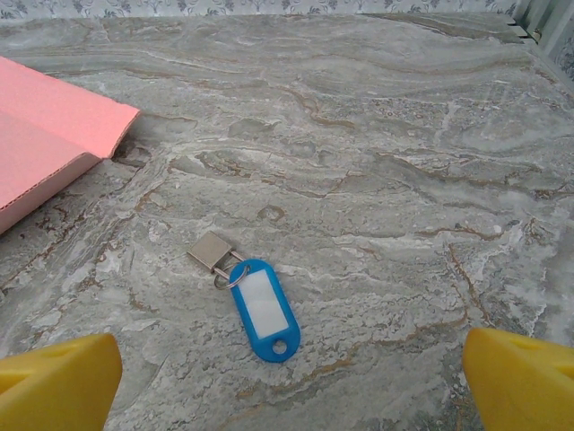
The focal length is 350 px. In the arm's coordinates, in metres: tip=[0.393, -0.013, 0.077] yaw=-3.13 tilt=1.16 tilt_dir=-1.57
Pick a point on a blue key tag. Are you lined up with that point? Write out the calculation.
Blue key tag: pixel (261, 310)
Going straight down, the gripper lands at: (292, 403)
Error right in the image ≈ -0.013 m
Error up in the image ≈ 0.036 m
Image right, in the arm's axes = (cos(yaw), sin(yaw)) = (cos(-3.13), sin(-3.13)) = (-1.000, -0.012)
Image up, in the arm's axes = (-sin(yaw), cos(yaw)) = (0.012, -1.000)
Move = error right × image right + error up × image up = -0.013 × (-1.000, -0.012) + 0.036 × (0.012, -1.000) = (0.013, -0.036) m
Goal = tip + move = (0.393, -0.013) + (0.013, -0.036) = (0.406, -0.049) m
Length of the move = √(0.013² + (-0.036)²) = 0.038 m
Lined up (within 0.02 m)? 0.038 ≥ 0.02, so no
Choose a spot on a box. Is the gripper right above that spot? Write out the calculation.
Box: pixel (49, 145)
Going straight down, the gripper lands at: (292, 403)
Error right in the image ≈ -0.160 m
Error up in the image ≈ 0.158 m
Image right, in the arm's axes = (cos(yaw), sin(yaw)) = (cos(-3.13), sin(-3.13)) = (-1.000, -0.012)
Image up, in the arm's axes = (-sin(yaw), cos(yaw)) = (0.012, -1.000)
Move = error right × image right + error up × image up = -0.160 × (-1.000, -0.012) + 0.158 × (0.012, -1.000) = (0.162, -0.156) m
Goal = tip + move = (0.393, -0.013) + (0.162, -0.156) = (0.555, -0.169) m
Length of the move = √(0.162² + (-0.156)²) = 0.225 m
Lined up (within 0.02 m)? 0.225 ≥ 0.02, so no
